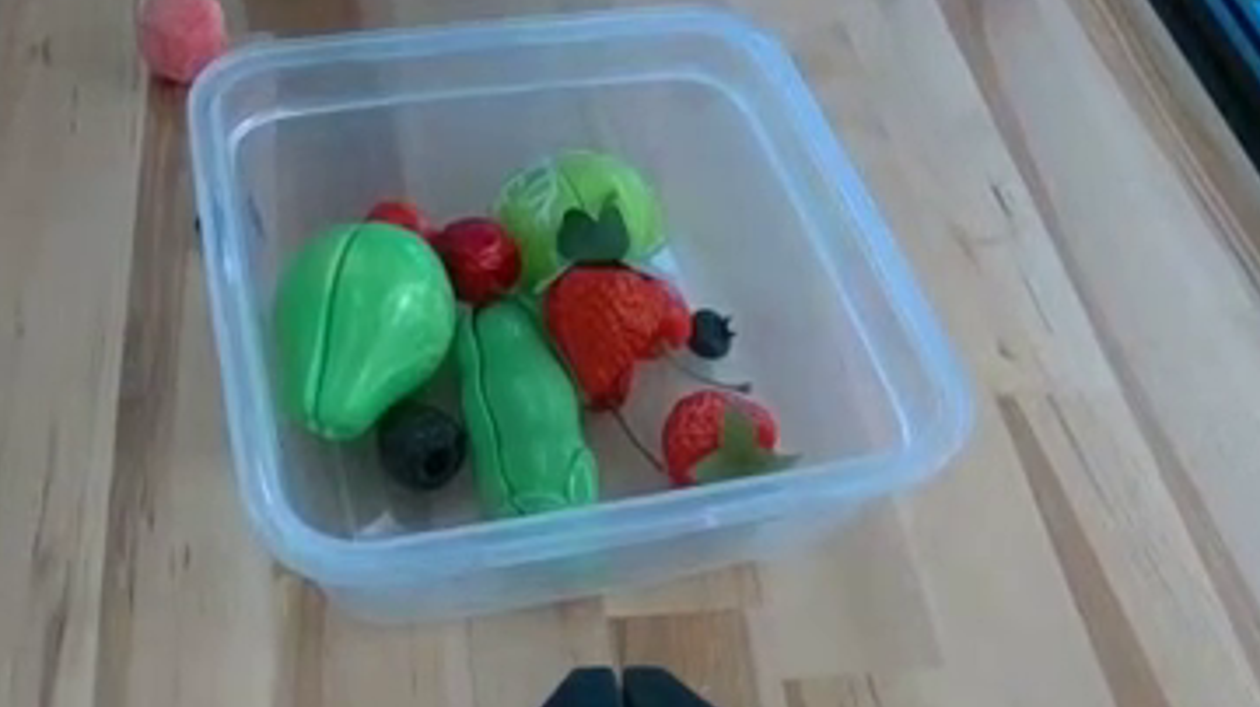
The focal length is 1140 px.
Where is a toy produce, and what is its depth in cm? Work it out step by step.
Pixel: (365, 302)
Endpoints: (367, 225), (367, 428)
Size in pixels = 428 − 225 = 203 px
True size ≈ 5.5 cm
Depth = focal length × true size ÷ size in pixels = 1140 × 5.5 ÷ 203 = 30.9 cm
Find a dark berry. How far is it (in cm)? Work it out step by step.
Pixel: (418, 432)
Endpoints: (379, 446), (467, 446)
Size in pixels = 467 − 379 = 88 px
True size ≈ 2.5 cm
Depth = focal length × true size ÷ size in pixels = 1140 × 2.5 ÷ 88 = 32.4 cm
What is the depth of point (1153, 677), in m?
0.314
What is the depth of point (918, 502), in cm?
33.7
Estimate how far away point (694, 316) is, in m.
0.346
